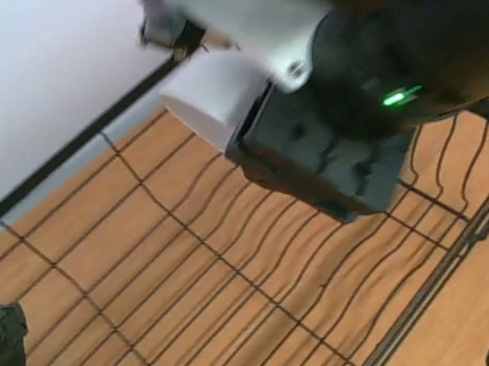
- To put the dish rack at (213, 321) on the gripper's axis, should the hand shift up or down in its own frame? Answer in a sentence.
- The gripper should go down.
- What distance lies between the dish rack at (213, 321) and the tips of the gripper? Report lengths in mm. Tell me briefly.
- Something like 418 millimetres.
